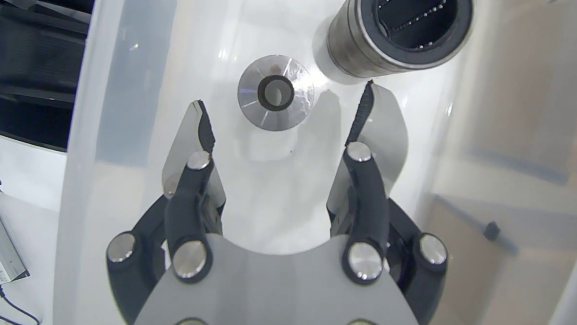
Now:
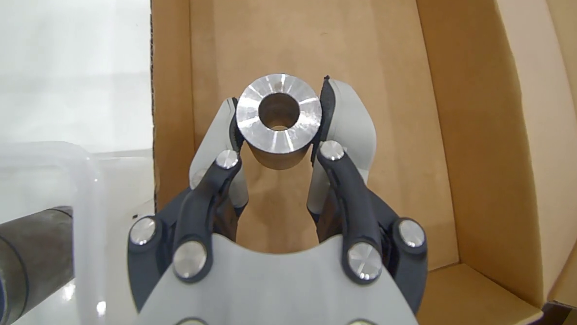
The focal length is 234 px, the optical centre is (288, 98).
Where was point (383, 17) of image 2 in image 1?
out of view
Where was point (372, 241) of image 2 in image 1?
on the gripper
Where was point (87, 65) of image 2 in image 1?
out of view
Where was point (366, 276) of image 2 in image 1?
on the gripper
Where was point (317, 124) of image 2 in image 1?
moved
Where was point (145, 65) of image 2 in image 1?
out of view
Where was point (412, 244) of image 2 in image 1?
on the gripper
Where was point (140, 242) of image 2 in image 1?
on the gripper
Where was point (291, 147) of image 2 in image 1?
moved
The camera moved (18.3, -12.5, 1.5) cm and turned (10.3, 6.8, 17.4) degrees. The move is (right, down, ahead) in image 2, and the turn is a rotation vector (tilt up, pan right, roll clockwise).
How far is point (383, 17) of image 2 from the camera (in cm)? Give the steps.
Match in image 1: out of view, so can't triangulate
Depth ≈ 20.1 cm
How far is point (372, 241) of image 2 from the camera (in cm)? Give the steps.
Match in image 1: it moves with the camera, so can't triangulate
Depth ≈ 6.1 cm
